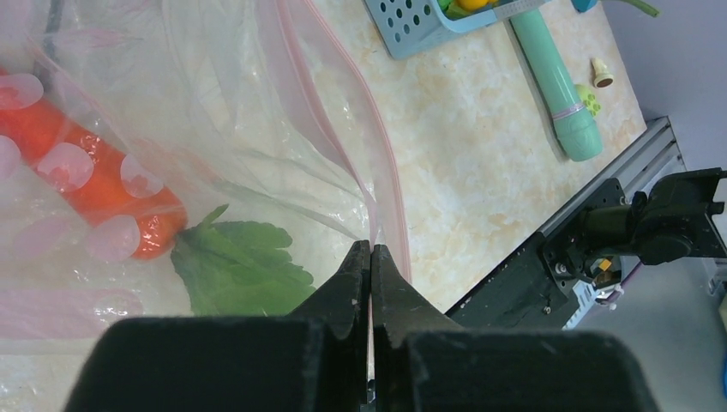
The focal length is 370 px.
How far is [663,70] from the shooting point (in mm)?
598

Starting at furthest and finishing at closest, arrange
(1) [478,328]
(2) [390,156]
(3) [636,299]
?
(3) [636,299] > (1) [478,328] > (2) [390,156]

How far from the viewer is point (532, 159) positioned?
455 mm

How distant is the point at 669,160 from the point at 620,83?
167 mm

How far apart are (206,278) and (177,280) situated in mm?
19

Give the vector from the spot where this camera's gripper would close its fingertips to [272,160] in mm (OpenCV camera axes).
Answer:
(-79, -57, 153)

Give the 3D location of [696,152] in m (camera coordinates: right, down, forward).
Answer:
(0.553, -0.091, 0.619)

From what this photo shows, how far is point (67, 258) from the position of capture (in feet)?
0.767

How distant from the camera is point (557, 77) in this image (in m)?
0.448

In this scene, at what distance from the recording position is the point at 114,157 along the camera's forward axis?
0.248 metres

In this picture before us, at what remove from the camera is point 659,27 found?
0.573 metres

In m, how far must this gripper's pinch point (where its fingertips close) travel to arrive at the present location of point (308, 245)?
0.170

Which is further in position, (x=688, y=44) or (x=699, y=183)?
(x=688, y=44)

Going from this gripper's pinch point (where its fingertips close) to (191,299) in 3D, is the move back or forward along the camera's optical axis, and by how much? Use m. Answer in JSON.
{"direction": "forward", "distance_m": 0.117}

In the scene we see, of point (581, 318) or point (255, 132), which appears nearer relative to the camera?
point (255, 132)

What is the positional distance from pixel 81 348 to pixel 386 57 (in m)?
0.338

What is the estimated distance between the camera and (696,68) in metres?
0.565

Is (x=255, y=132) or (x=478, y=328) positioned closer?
(x=255, y=132)

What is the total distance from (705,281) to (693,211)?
1.366ft

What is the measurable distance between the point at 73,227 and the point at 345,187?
194mm

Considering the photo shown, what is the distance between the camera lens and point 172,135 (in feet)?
0.890

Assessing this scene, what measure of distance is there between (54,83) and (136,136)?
55 mm

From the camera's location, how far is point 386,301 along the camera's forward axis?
0.294 ft

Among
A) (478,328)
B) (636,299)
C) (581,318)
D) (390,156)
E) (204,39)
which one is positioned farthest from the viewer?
(636,299)

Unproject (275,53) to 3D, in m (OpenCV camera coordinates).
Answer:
(-0.079, -0.128, 0.311)

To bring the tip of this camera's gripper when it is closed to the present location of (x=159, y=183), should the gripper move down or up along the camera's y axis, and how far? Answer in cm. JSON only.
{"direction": "up", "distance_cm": 3.5}

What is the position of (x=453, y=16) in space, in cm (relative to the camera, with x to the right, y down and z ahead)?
(8.4, -18.9, 36.7)
